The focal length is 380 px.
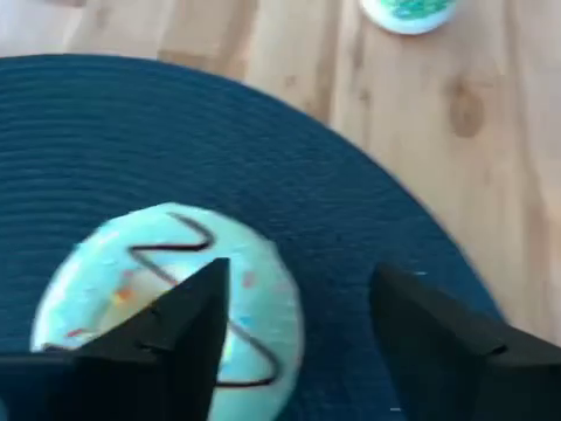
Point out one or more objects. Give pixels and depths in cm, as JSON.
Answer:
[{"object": "brown zigzag", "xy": [173, 247], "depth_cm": 11.7}, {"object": "dark round mat", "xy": [0, 152], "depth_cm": 16.1}]

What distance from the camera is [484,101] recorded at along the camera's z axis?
0.19 metres

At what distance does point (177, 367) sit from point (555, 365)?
5.3 cm

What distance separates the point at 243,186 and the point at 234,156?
0.051ft

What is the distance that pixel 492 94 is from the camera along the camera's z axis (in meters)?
0.19

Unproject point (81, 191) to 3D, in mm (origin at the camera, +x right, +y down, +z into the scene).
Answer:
(-84, -8, 158)

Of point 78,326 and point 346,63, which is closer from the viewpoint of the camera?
point 78,326

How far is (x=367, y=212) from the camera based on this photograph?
0.535 ft

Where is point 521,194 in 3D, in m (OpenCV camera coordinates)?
(0.110, -0.007, 0.174)

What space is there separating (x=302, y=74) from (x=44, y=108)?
12.3cm

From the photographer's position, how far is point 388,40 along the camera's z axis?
0.20m

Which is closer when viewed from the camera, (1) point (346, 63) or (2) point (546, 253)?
(2) point (546, 253)

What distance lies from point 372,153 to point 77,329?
0.14 m

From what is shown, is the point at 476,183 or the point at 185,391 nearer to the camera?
the point at 185,391

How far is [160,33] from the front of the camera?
7.59 inches

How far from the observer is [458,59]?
7.92 inches

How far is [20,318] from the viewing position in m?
0.14

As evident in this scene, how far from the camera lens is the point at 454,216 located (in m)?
0.17
